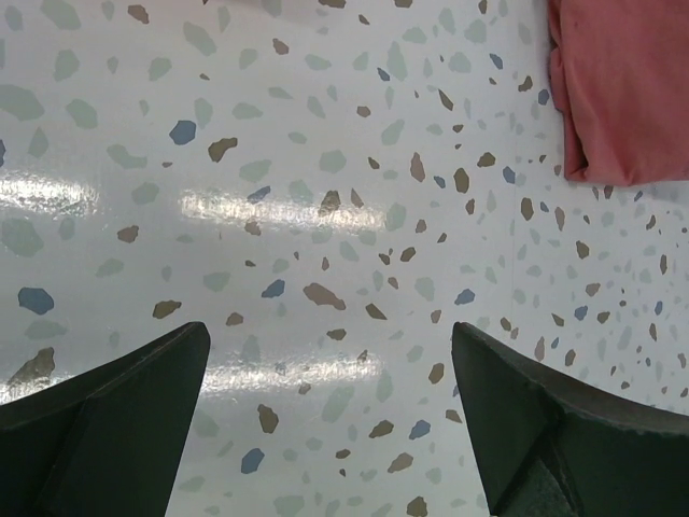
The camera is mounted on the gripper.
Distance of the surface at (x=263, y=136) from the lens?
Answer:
10.0 inches
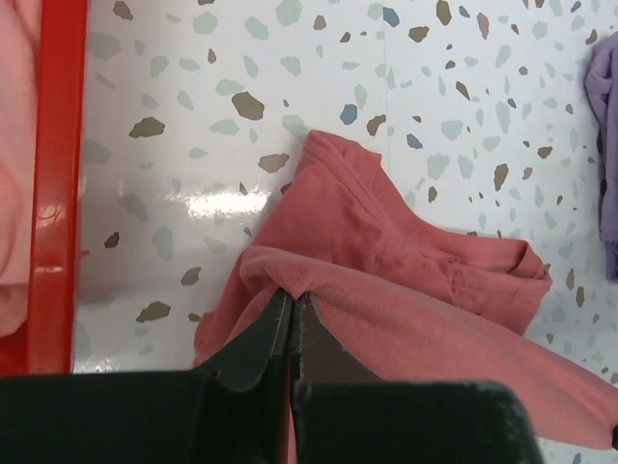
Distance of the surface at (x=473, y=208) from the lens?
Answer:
12.1 inches
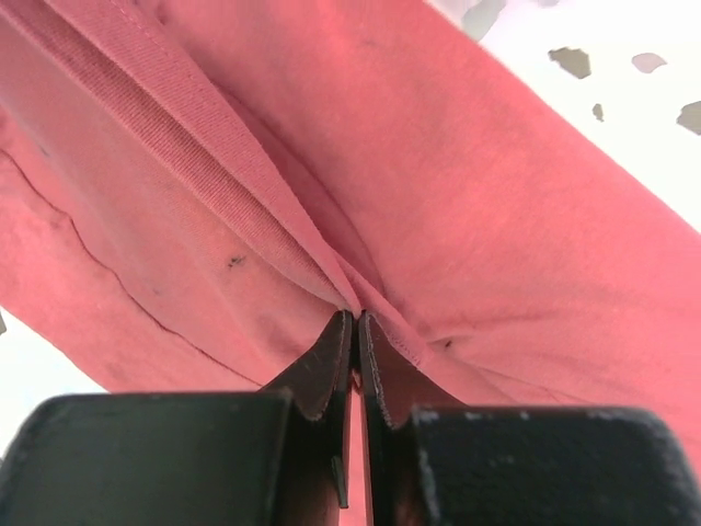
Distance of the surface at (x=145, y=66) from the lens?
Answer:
4.4 inches
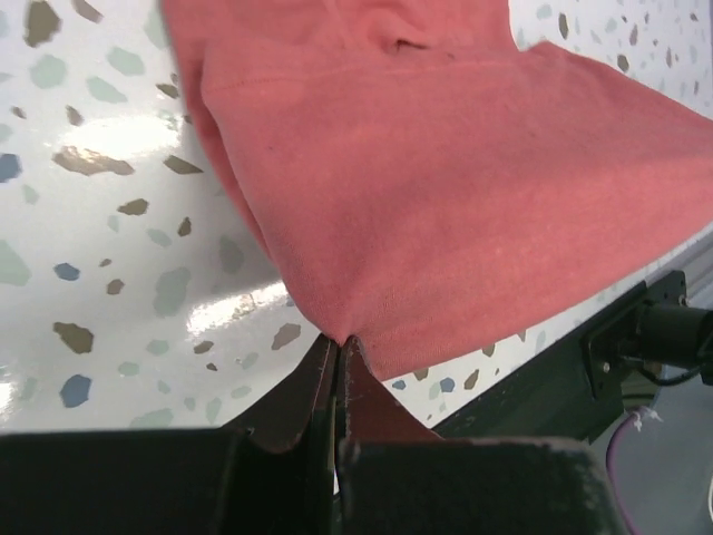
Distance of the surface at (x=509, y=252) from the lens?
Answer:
6.8 inches
